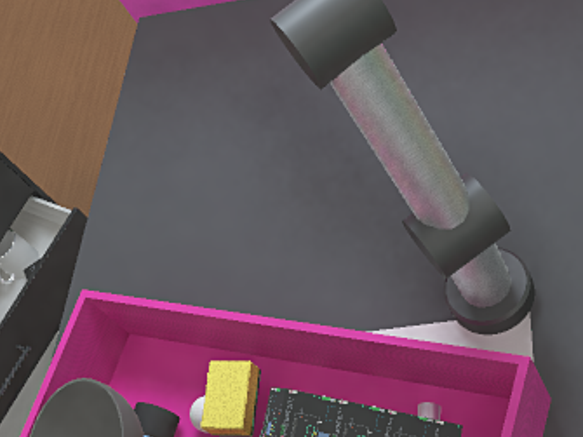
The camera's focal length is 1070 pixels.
Say how far the sponge @ (x=230, y=397) is from the spot at pixel (x=352, y=340). A rough figure will do. -> 0.2 m
In this image, which is closer: the spot at pixel (x=214, y=230) or the sponge @ (x=230, y=397)? -> the sponge @ (x=230, y=397)
Which has more distance from the camera: the spot at pixel (x=352, y=340) or the spot at pixel (x=39, y=291)? -> the spot at pixel (x=39, y=291)
Which is nearest the camera out of the spot at pixel (x=157, y=314) and the spot at pixel (x=254, y=26)? -> the spot at pixel (x=157, y=314)
depth from camera for the spot at pixel (x=176, y=129)
A rough figure will do. -> 1.7 m
Is the spot at pixel (x=308, y=23) in excess of 2 m from the lens? (yes/no) -> no
